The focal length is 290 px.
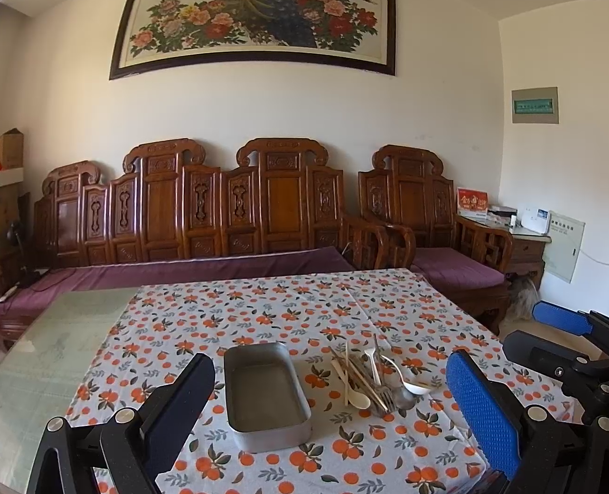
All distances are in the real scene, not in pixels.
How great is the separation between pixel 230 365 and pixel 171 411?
18.95 inches

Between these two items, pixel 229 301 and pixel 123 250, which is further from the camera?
pixel 123 250

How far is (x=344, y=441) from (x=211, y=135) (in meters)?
1.629

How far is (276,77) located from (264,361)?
5.185 ft

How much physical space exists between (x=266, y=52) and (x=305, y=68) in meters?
0.259

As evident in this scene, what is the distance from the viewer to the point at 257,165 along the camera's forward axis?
1.588 meters

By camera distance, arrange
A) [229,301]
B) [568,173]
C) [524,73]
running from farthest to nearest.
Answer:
[524,73]
[568,173]
[229,301]

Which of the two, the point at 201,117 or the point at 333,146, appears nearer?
the point at 201,117

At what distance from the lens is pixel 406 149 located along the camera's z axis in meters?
1.708

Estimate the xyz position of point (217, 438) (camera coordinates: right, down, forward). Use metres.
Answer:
(-0.143, 0.292, 0.361)

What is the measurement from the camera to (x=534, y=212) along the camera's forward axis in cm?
154.8

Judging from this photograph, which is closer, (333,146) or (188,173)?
(188,173)

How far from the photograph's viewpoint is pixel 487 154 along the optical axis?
6.068 ft

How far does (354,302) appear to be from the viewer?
0.814 m

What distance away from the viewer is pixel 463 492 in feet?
0.845

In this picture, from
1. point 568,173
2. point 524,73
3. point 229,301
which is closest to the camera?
point 229,301

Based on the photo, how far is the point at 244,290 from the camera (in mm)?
881

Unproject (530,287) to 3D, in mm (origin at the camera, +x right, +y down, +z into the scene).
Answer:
(1560, 247, 1526)

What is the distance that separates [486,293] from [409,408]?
3.628 feet

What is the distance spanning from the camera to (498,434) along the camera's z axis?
2.32 inches

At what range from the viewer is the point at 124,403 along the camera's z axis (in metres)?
0.401

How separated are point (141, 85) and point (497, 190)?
8.802 feet

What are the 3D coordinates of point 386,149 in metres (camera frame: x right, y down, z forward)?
(0.505, -0.627, 1.689)
